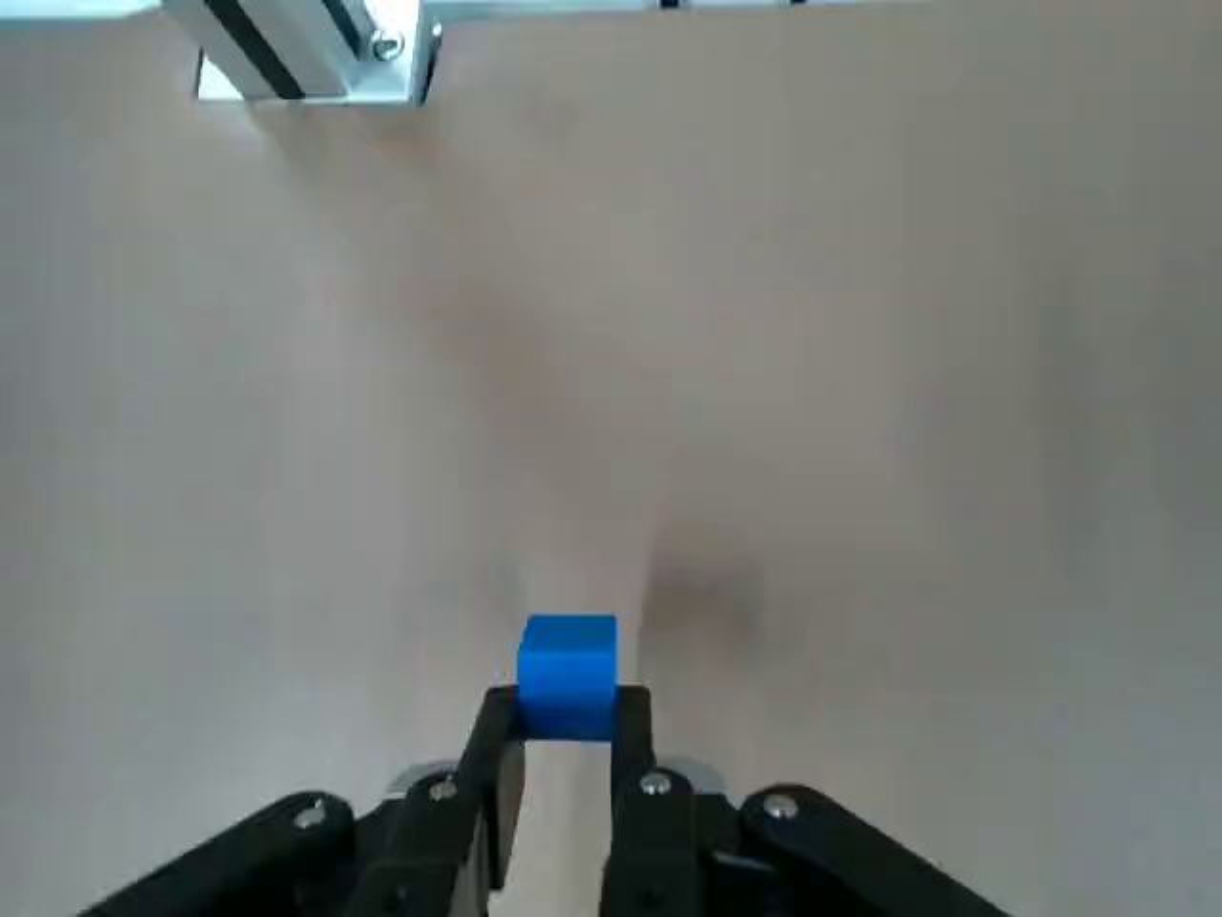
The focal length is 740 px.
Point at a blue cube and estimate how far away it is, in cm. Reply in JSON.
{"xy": [566, 669], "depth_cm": 14.7}
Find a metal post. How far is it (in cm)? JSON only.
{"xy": [304, 46], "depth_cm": 22.9}
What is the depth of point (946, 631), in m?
0.198
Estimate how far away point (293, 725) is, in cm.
20.8
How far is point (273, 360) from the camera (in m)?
0.233
